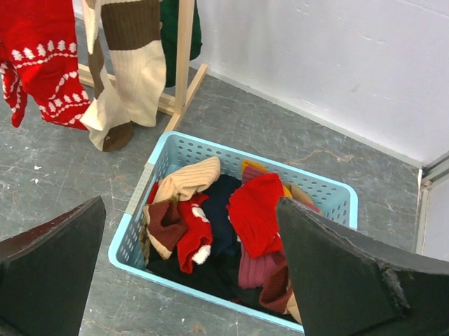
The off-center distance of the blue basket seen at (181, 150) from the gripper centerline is 0.02m left.
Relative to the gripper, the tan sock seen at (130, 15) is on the left.
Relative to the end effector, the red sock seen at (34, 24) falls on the left.
